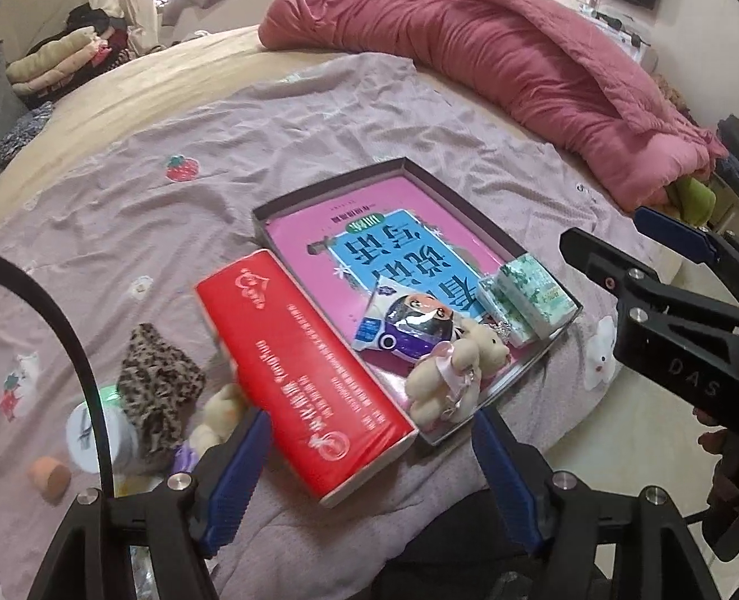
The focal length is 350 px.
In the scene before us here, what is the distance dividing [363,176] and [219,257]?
206 millimetres

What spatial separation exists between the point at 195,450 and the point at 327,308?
17.8cm

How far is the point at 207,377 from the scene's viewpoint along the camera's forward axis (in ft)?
0.923

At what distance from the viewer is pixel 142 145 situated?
490 millimetres

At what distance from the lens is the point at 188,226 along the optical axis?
38.9 cm

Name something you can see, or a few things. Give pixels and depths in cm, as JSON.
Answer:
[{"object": "leopard-print scrunchie", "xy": [156, 384], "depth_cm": 22.4}, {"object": "cartoon-face pouch", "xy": [407, 322], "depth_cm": 28.6}, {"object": "red tissue pack", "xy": [302, 369], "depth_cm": 20.3}, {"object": "rolled pink quilt", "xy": [519, 67], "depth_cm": 54.6}, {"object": "small teddy bear", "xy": [454, 375], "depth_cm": 23.3}, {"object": "shallow box tray", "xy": [404, 167], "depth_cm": 45.2}]

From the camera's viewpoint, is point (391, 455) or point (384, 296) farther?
point (384, 296)

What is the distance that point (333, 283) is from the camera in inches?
13.48

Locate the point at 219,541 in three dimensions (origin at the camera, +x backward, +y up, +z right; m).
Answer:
(-0.062, -0.057, -0.037)

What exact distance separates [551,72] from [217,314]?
2.363ft

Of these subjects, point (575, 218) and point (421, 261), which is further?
point (575, 218)

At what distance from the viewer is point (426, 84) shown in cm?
71.6

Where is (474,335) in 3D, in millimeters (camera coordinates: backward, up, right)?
(-264, -27, 83)

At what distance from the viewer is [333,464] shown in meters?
0.170

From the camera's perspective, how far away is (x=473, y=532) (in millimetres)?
234

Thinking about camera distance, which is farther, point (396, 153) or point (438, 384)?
point (396, 153)

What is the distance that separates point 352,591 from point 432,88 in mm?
910

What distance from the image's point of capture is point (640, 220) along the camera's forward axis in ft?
0.530
